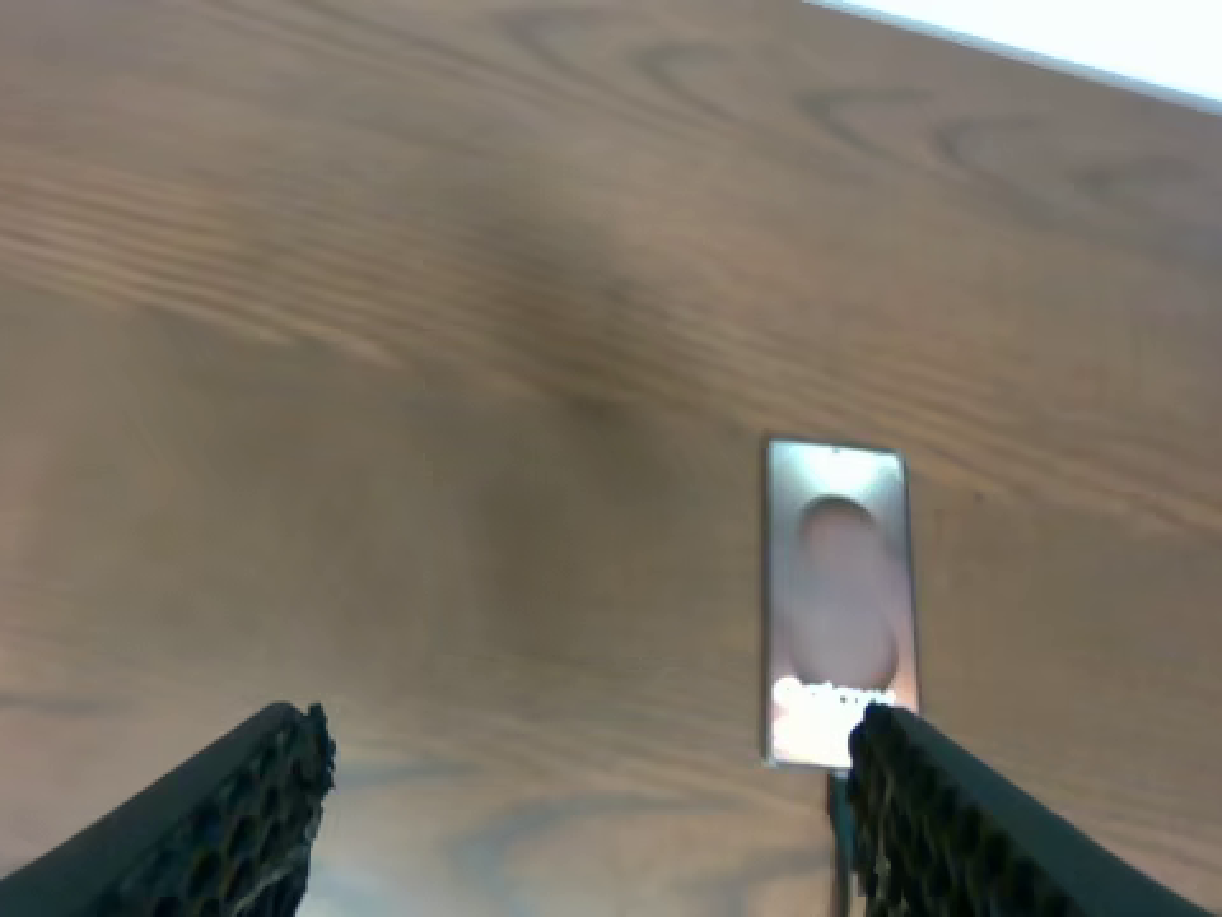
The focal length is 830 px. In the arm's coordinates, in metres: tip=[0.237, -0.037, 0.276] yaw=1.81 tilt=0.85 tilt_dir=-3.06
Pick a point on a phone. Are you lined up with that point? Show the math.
Phone: at (836, 576)
Spot straight below the gripper: (470, 776)
Gap right in the image ~ 0.176 m
Gap up in the image ~ 0.096 m
Image right, in the arm's axes = (cos(yaw), sin(yaw)) = (cos(1.81), sin(1.81)) = (-0.237, 0.972)
Image up, in the arm's axes = (-sin(yaw), cos(yaw)) = (-0.972, -0.237)
Move = gap right * image right + gap up * image up = 0.176 * (-0.237, 0.972) + 0.096 * (-0.972, -0.237) = (-0.135, 0.148) m
New position = tip + move = (0.237, -0.037) + (-0.135, 0.148) = (0.102, 0.111) m
Length of the move = sqrt((-0.135)**2 + 0.148**2) = 0.200 m
Lined up (within 0.02 m)? 0.200 >= 0.02, so no
